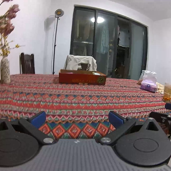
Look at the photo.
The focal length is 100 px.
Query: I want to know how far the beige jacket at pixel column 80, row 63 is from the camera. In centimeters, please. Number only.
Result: 159.8
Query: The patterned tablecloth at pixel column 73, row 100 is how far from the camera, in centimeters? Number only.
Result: 39.4
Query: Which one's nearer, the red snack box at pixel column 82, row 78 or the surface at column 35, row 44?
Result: red snack box at pixel column 82, row 78
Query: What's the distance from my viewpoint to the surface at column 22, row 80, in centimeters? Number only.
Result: 61.9
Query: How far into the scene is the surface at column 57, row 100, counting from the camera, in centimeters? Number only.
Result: 37.0
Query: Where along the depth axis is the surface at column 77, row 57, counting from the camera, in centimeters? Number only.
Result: 157.6
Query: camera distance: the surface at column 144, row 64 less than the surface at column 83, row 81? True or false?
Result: False.
